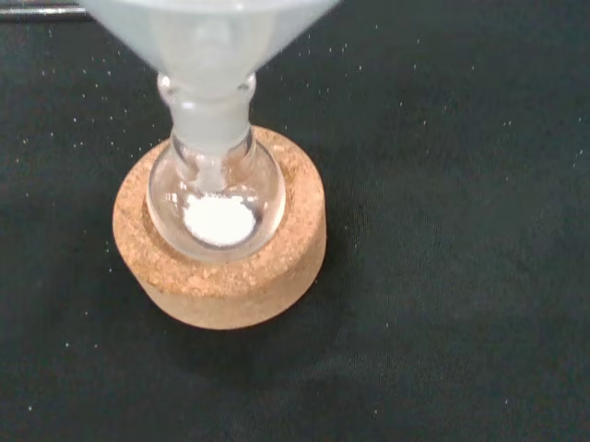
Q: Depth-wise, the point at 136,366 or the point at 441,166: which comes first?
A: The point at 136,366.
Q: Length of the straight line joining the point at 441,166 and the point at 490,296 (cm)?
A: 7.3 cm.
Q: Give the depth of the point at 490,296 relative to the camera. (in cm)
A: 26.0 cm.
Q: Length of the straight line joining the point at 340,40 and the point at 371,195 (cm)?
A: 10.8 cm.
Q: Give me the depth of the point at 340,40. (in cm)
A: 33.7 cm.
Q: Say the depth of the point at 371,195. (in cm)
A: 28.7 cm.
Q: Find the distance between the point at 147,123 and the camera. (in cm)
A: 31.2 cm.
